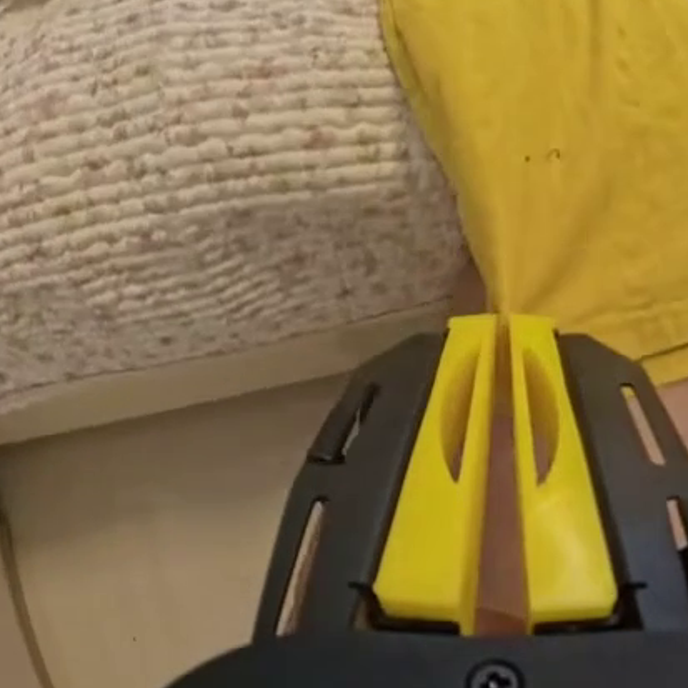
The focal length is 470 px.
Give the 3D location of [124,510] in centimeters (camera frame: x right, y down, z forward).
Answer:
(-41.0, 29.0, 80.7)

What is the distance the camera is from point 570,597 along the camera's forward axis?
0.057 meters

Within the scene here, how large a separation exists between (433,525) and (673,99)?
0.301 meters

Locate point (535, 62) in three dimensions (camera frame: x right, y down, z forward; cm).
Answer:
(9.4, -15.5, 21.2)

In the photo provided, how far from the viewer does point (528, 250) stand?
0.207m

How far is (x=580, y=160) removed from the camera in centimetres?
21.5

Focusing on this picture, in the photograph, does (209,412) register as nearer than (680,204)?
No

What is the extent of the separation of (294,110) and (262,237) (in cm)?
7.6

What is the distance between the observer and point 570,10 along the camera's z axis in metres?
0.220

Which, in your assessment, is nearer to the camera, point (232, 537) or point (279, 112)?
point (279, 112)

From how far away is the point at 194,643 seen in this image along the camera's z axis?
750 millimetres

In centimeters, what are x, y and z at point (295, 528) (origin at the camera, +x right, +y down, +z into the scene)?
(-1.0, 3.1, 7.9)

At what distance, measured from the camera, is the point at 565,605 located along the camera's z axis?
0.185ft

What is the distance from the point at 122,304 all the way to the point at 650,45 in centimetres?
37.0

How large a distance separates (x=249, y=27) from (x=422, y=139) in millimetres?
121

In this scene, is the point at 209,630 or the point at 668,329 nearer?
the point at 668,329

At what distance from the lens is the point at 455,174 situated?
204 millimetres

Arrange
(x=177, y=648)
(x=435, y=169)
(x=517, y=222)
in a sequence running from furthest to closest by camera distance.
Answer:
(x=177, y=648), (x=435, y=169), (x=517, y=222)

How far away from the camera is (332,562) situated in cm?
7.1

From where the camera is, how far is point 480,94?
204 mm

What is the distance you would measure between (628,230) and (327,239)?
185 mm

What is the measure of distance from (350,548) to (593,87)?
26.6cm

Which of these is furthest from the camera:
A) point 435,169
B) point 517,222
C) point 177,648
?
point 177,648
